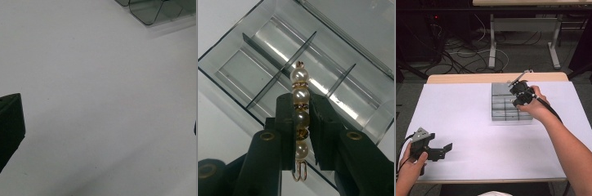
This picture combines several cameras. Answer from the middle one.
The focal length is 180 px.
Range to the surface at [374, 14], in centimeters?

Somewhere near 24.5 centimeters.

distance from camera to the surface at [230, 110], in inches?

7.8 inches, roughly.

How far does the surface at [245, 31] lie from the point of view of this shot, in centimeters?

It's 20.0 centimeters away.

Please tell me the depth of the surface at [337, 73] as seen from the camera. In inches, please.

Estimated at 8.9 inches.

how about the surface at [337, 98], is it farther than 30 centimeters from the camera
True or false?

False

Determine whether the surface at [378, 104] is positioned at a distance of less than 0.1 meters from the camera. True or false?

False

